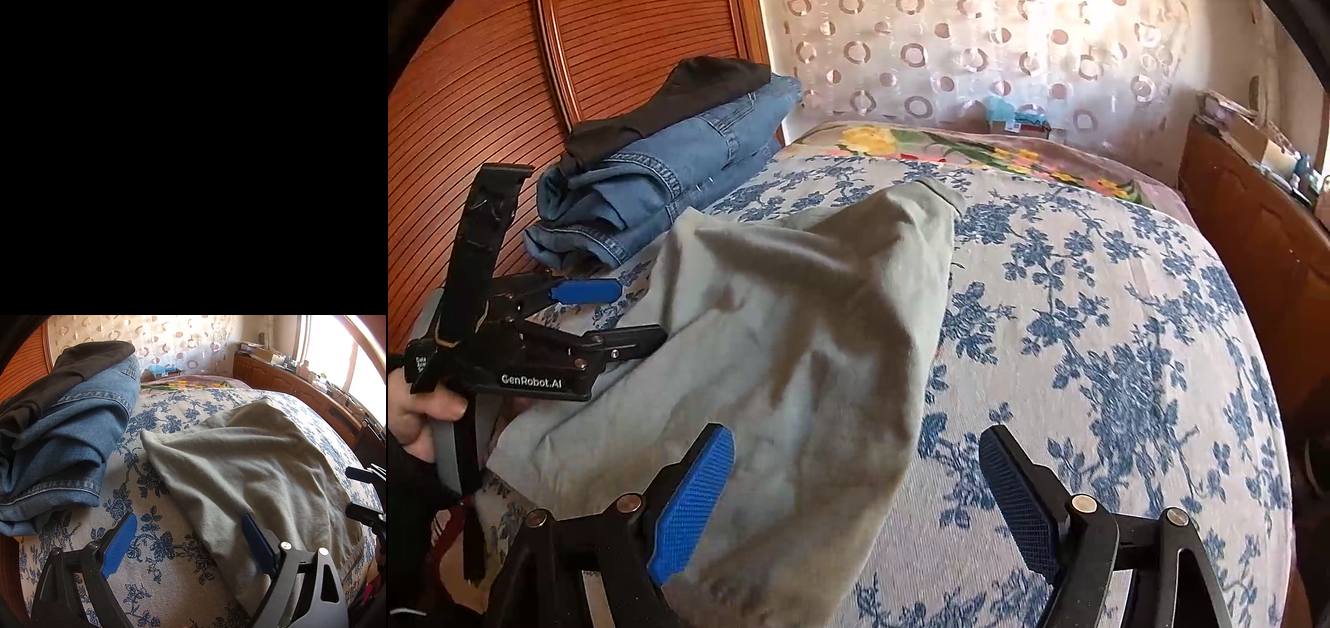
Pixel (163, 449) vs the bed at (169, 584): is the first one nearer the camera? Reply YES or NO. NO
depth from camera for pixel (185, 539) 4.2 inches
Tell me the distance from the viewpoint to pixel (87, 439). 3.2 inches
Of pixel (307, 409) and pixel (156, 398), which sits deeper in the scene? pixel (307, 409)
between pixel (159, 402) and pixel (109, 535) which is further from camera pixel (159, 402)
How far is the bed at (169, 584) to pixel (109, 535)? 2.1 inches
